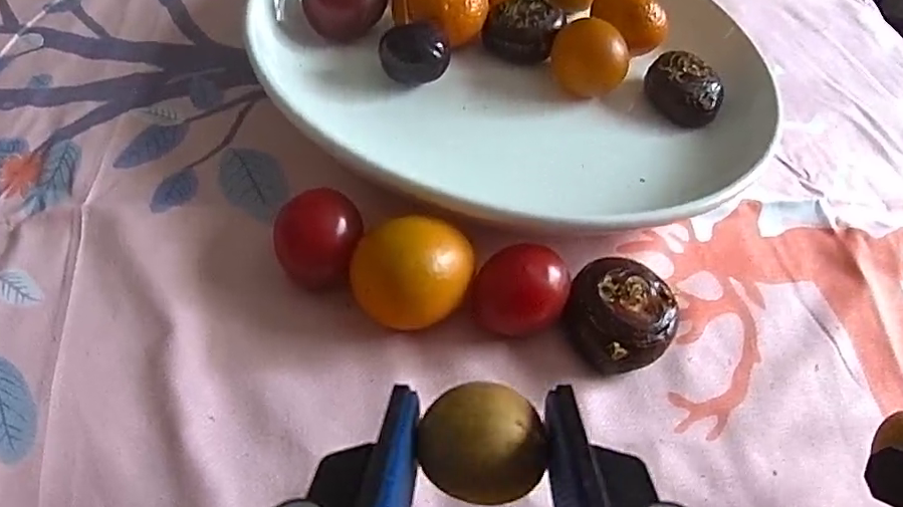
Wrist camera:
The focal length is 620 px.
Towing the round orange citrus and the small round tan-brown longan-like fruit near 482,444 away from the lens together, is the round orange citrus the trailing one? no
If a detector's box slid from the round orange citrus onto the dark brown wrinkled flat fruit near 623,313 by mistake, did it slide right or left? right
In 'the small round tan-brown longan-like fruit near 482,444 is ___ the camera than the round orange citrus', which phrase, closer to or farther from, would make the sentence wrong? farther from
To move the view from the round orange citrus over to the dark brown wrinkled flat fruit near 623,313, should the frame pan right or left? right
